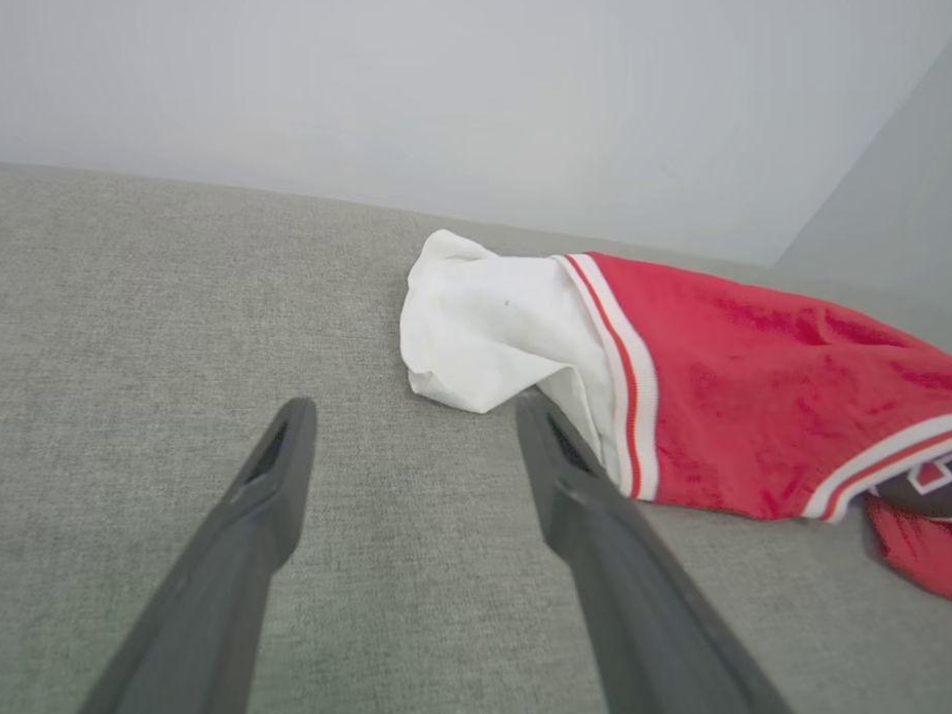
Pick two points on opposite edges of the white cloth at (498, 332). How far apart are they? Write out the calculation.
True size ≈ 9.9 cm
Endpoints: (409, 291), (612, 385)
Apparent size = √((612 - 409)² + (385 - 291)²) = 224 px
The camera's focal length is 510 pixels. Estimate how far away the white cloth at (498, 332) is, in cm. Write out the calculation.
Depth = focal length · true size / apparent size = 510 · 9.9 / 224 = 22.5 cm
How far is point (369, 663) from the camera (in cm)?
14.0
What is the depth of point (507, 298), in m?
0.233
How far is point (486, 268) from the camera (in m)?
0.248
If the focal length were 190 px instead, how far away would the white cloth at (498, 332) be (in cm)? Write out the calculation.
Depth = focal length · true size / apparent size = 190 · 9.9 / 224 = 8.4 cm
